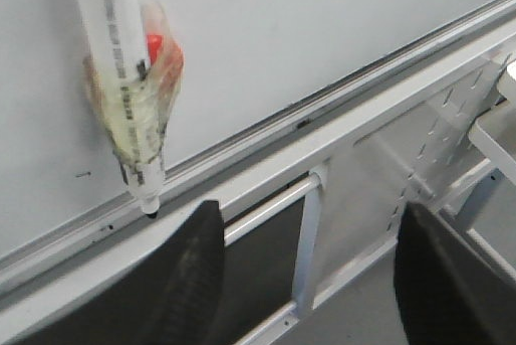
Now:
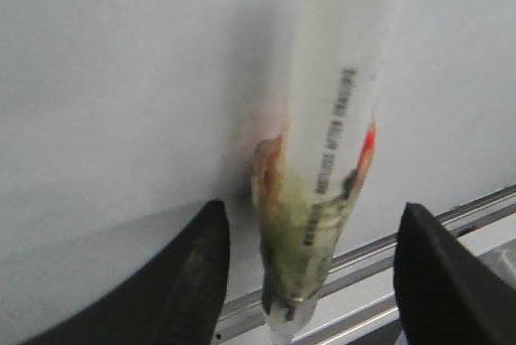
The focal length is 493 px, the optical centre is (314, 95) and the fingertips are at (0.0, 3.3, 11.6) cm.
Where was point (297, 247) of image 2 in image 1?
[123, 122]
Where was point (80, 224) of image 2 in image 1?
out of view
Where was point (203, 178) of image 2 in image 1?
[53, 91]
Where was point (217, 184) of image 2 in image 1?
[66, 96]
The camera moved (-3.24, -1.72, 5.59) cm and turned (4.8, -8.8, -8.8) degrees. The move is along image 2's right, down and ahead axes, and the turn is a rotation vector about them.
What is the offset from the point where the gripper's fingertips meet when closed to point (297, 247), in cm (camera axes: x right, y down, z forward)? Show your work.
Same point in image 1: (123, 122)
Lens distortion: small
Without the rotation = (123, 122) rotated by (-4.8, 8.8, 8.8) degrees = (200, 139)
Shift in y = 139 - 247 = -108 px
Pixels from centre = 139 - 95 = 44 px
Depth = (focal length * move down - pixels from centre * move ahead) / shift = (493 * (-1.72) - 44 * 5.59) / (-108) = (-847.96 - 245.96) / (-108) = -1093.92 / (-108) = 10.1 cm
Right of the camera = (x - centre x) * depth / focal length = (297 - 314) * 10.1 / 493 = -0.3 cm
Down from the camera = (y - centre y) * depth / focal length = (247 - 95) * 10.1 / 493 = 3.1 cm
Offset = (right, down, depth) - fingertips = (-0.3, 3.1, 10.1) - (0.0, 3.3, 11.6) = (-0.3, -0.2, -1.5) cm
Between the fingers? yes
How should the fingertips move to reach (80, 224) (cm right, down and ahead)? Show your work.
Same point in image 1: out of view, so can't triangulate
Estimated depth: about 10.7 cm
Right of the camera = (x - centre x) * depth / focal length = (80 - 314) * 10.7 / 493 = -5.1 cm
Down from the camera = (y - centre y) * depth / focal length = (224 - 95) * 10.7 / 493 = 2.8 cm
Offset = (right, down, depth) - fingertips = (-5.1, 2.8, 10.7) - (0.0, 3.3, 11.6) = (-5.1, -0.5, -0.9) cm
Between the fingers? no
